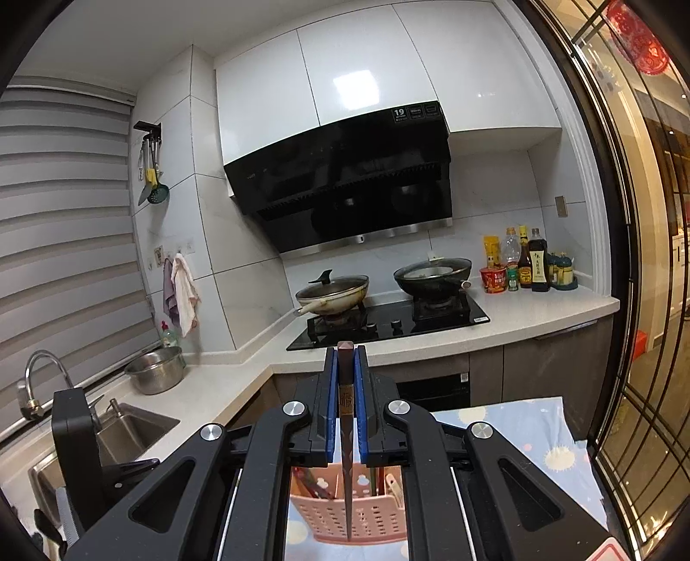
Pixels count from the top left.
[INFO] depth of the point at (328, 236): 1.279 meters
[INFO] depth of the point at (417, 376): 0.805 meters
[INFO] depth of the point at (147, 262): 0.967 meters
